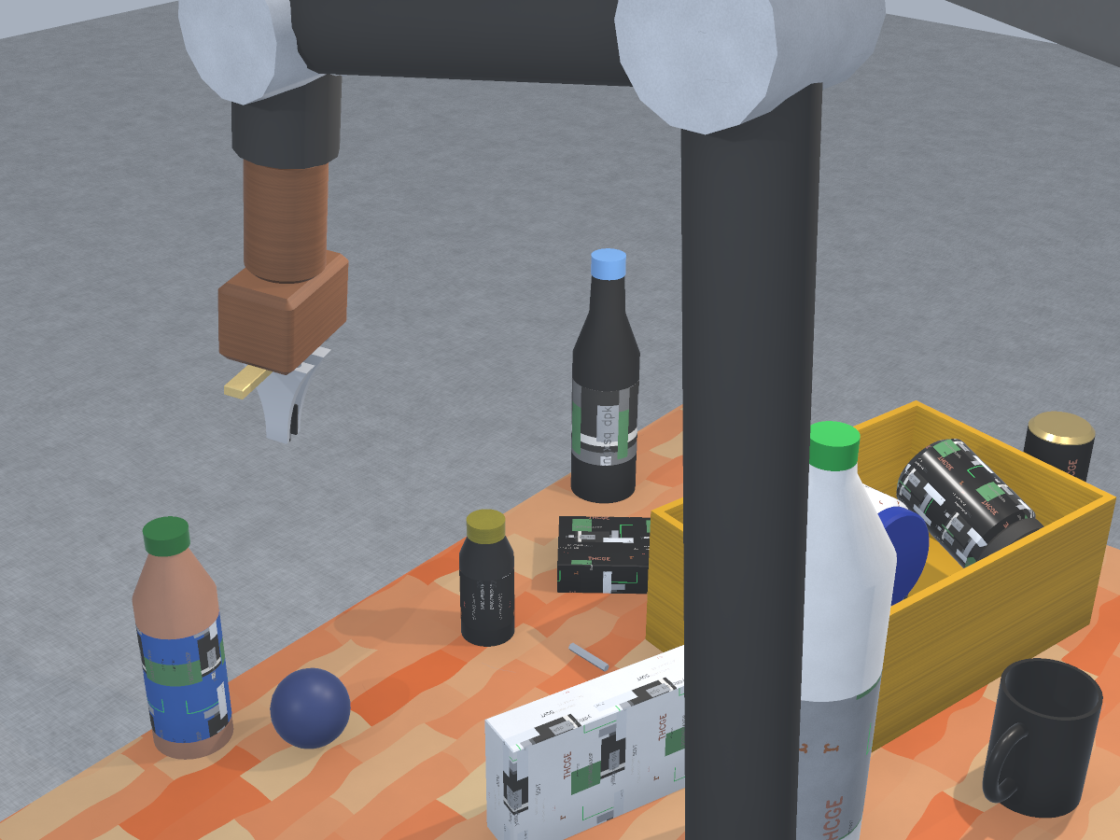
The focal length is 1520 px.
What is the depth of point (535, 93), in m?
4.885
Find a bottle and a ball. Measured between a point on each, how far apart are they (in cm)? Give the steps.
Bottle: at (486, 581), depth: about 116.1 cm
Ball: at (310, 708), depth: about 105.2 cm
Gap in the image plane: about 14.0 cm
Depth gap = 116.1 - 105.2 = 10.9 cm
Straight-line distance = sqrt(gap in the image plane^2 + depth gap^2) = sqrt(14.0^2 + 10.9^2) = 17.7 cm
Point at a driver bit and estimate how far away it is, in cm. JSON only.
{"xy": [588, 657], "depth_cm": 117.2}
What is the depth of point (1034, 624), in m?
1.164
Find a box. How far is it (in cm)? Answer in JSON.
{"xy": [603, 554], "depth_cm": 125.6}
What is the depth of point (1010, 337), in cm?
328.8
